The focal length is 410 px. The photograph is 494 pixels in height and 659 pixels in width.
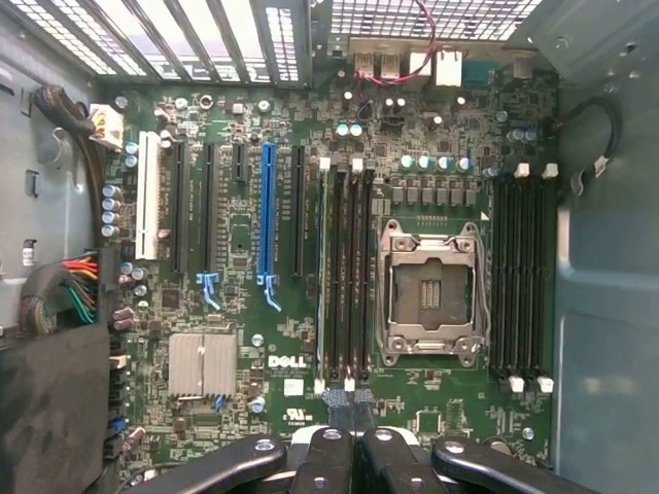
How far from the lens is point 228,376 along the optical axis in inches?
11.06

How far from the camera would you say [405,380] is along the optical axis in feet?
0.95

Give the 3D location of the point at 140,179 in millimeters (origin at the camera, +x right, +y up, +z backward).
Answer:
(-127, 49, -272)

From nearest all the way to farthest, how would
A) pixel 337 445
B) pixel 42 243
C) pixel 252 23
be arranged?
1. pixel 337 445
2. pixel 252 23
3. pixel 42 243

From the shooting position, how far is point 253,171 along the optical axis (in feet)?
0.95

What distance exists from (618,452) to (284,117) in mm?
297

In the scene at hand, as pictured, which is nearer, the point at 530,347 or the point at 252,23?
the point at 252,23

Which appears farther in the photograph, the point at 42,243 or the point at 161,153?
the point at 161,153

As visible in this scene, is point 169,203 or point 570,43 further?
point 169,203

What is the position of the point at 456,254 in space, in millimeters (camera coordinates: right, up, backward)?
(90, -2, -285)

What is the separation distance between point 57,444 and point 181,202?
15.8cm

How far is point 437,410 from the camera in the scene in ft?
0.96

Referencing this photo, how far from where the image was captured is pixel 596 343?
0.25m

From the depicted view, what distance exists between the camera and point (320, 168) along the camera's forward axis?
0.894ft

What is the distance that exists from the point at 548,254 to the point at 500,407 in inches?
4.58

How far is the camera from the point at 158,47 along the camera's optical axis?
0.24 meters

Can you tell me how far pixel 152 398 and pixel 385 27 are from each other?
29.2 centimetres

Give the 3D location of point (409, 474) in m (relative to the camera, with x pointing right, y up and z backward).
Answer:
(0.016, -0.043, -0.077)

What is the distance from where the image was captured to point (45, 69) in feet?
0.76

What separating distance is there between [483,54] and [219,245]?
22.4 centimetres

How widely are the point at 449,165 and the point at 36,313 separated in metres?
0.27

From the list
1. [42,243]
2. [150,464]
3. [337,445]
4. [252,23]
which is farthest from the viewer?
[150,464]

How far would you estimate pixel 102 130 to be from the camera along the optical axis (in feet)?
0.85
